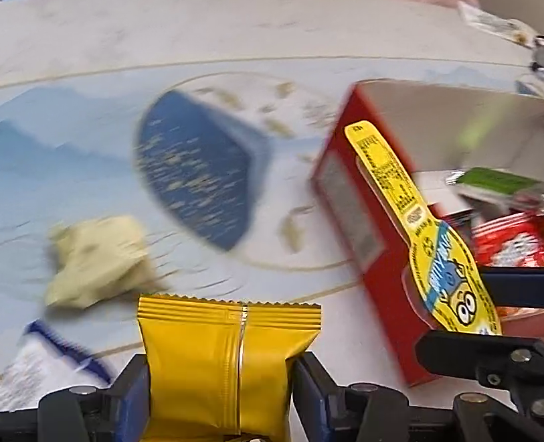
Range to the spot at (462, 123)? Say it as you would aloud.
forty-six centimetres
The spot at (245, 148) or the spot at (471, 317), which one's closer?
the spot at (471, 317)
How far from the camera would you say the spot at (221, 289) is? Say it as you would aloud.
thirty-five centimetres
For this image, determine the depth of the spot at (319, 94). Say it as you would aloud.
fifty-four centimetres
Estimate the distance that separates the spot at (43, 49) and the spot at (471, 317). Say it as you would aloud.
forty-eight centimetres
